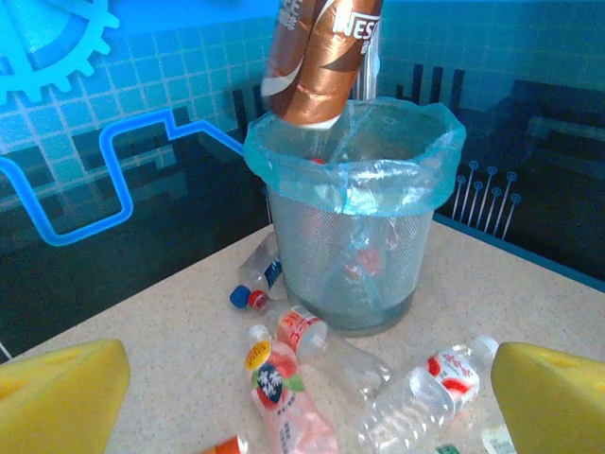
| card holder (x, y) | not in the image |
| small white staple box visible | no |
